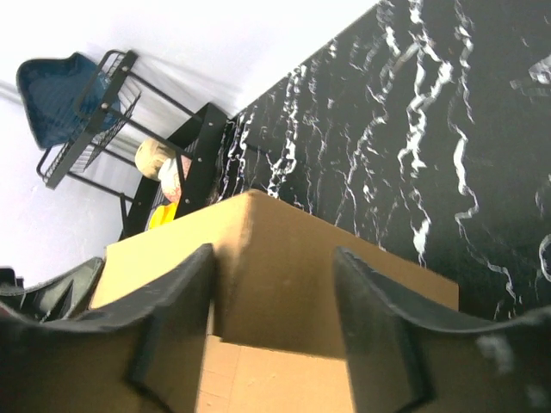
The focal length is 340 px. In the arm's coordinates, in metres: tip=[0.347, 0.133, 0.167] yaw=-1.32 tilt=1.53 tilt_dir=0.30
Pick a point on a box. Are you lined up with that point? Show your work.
Box: pixel (274, 300)
Going straight down, the gripper lands at: (274, 254)
Offset right in the image ~ 0.002 m
Offset up in the image ~ -0.022 m
Image right, in the arm's axes = (cos(yaw), sin(yaw)) = (cos(-1.32), sin(-1.32)) = (0.248, -0.969)
Image up, in the arm's axes = (-sin(yaw), cos(yaw)) = (0.969, 0.248)
Move = offset right * image right + offset up * image up = 0.002 * (0.248, -0.969) + (-0.022) * (0.969, 0.248) = (-0.021, -0.007) m
Goal = tip + move = (0.347, 0.133) + (-0.021, -0.007) = (0.326, 0.126) m
Distance to move = sqrt((-0.021)**2 + (-0.007)**2) = 0.022 m
Lined up (within 0.02 m)? 0.022 >= 0.02, so no
